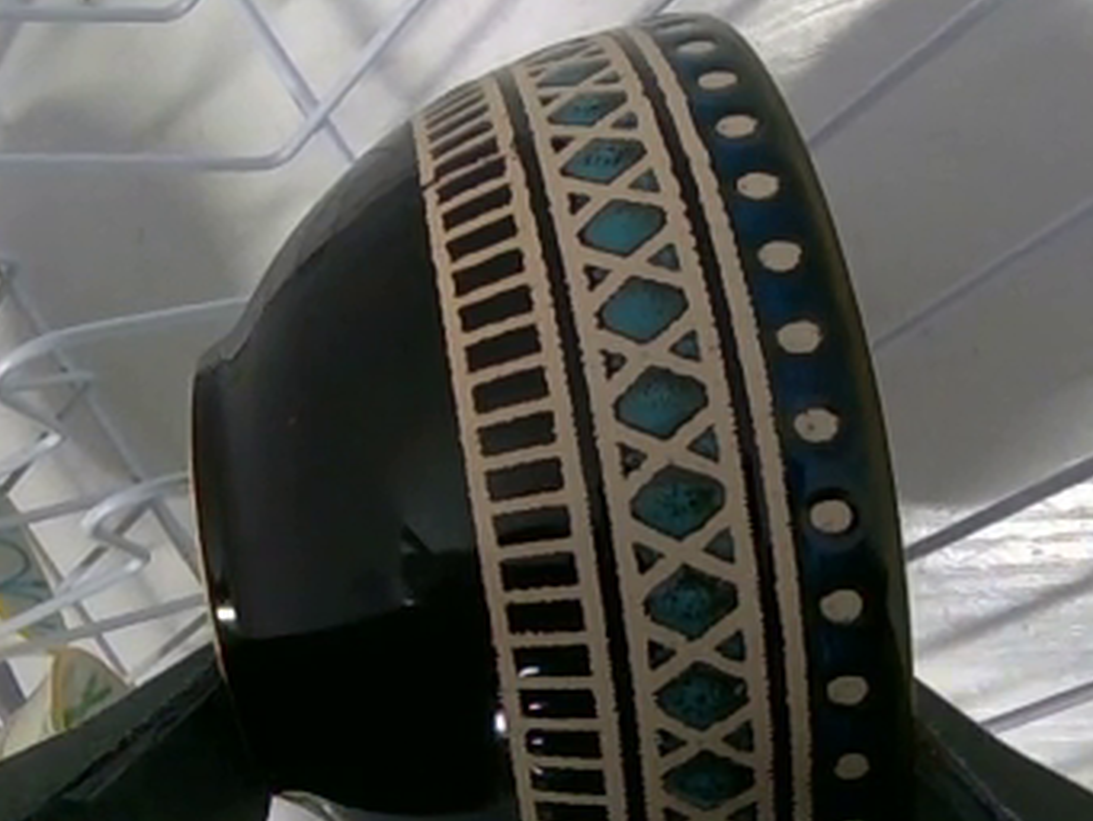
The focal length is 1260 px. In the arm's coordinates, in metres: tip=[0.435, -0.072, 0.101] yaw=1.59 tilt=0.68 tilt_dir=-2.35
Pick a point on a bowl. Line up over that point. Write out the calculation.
Bowl: at (549, 540)
Spot straight below the gripper: (564, 667)
Gap right in the image ≈ 0.020 m
Gap up in the image ≈ 0.034 m
Image right, in the arm's axes = (cos(yaw), sin(yaw)) = (cos(1.59), sin(1.59)) = (-0.019, 1.000)
Image up, in the arm's axes = (-sin(yaw), cos(yaw)) = (-1.000, -0.019)
Move = gap right * image right + gap up * image up = 0.020 * (-0.019, 1.000) + 0.034 * (-1.000, -0.019) = (-0.034, 0.019) m
Goal = tip + move = (0.435, -0.072) + (-0.034, 0.019) = (0.401, -0.053) m
Length of the move = sqrt((-0.034)^2 + 0.019^2) = 0.039 m
Already lined up (within 0.02 m)? 0.039 >= 0.02, so no
